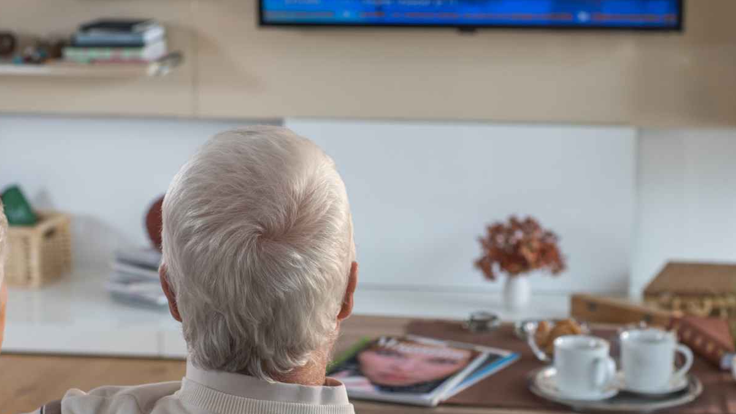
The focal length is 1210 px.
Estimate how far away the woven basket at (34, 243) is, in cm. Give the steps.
Endpoints: (38, 211), (38, 287)
True span ≈ 26.7 cm
Span in the image = 287 - 211 = 76 px
Depth = focal length * true span / span in the image = 1210 * 26.7 / 76 = 425.1 cm
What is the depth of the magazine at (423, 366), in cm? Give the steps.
Endpoints: (327, 374), (518, 354)
True span ≈ 36.8 cm
Span in the image = sqrt((518 - 327)^2 + (374 - 354)^2) = 192 px
Depth = focal length * true span / span in the image = 1210 * 36.8 / 192 = 231.9 cm
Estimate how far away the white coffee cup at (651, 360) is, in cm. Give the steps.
Endpoints: (620, 360), (693, 360)
True span ≈ 13.0 cm
Span in the image = 693 - 620 = 73 px
Depth = focal length * true span / span in the image = 1210 * 13.0 / 73 = 215.5 cm
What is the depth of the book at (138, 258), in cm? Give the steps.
Endpoints: (114, 252), (161, 260)
True span ≈ 16.1 cm
Span in the image = sqrt((161 - 114)^2 + (260 - 252)^2) = 48 px
Depth = focal length * true span / span in the image = 1210 * 16.1 / 48 = 405.9 cm
